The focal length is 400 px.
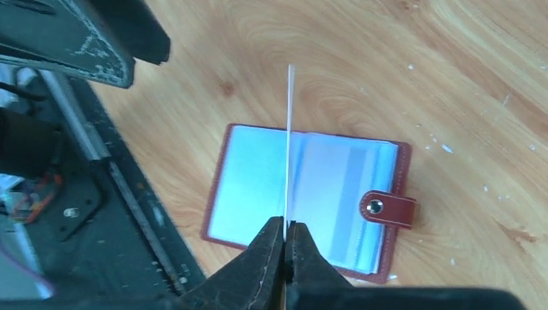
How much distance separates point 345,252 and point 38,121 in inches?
13.34

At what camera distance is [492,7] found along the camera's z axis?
285mm

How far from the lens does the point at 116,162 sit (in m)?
0.413

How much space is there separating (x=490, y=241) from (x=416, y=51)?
150mm

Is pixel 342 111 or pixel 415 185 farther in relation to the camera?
pixel 342 111

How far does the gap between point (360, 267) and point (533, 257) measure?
11.0cm

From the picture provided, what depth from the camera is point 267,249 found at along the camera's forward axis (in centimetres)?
10.8

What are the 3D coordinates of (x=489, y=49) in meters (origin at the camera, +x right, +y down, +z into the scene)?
(0.155, -0.076, 0.279)

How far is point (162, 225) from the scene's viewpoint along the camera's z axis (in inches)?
14.58

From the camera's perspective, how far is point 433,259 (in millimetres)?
261

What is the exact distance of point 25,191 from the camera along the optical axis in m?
0.442

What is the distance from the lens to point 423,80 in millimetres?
295

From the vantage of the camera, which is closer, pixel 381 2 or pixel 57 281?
pixel 381 2

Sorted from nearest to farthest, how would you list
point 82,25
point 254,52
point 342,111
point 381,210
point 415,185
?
point 82,25 < point 381,210 < point 415,185 < point 342,111 < point 254,52

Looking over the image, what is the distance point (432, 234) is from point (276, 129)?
0.480 ft

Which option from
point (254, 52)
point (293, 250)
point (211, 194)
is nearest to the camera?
point (293, 250)

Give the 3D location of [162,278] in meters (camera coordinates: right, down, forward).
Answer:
(-0.098, 0.110, 0.353)

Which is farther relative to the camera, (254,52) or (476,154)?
(254,52)

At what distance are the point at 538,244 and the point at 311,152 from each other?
167 millimetres

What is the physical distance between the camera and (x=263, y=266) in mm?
95

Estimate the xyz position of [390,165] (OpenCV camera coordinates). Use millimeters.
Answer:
(84, 8, 282)

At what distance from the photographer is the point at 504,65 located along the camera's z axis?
0.272m

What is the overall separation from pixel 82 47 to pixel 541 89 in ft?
0.894
